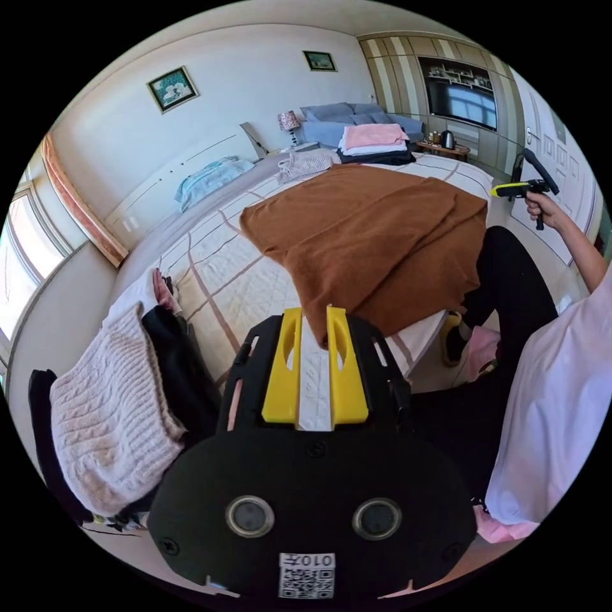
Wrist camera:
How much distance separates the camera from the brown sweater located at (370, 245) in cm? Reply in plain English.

Approximately 28.6 cm.

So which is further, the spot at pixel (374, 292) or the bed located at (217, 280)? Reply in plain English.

The more distant is the bed located at (217, 280).

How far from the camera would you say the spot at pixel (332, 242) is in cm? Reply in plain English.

Looks like 33.3 cm.

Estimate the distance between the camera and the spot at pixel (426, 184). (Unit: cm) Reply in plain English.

About 37.5 cm from the camera.

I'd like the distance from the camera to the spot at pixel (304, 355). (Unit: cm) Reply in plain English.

Around 25.6 cm.

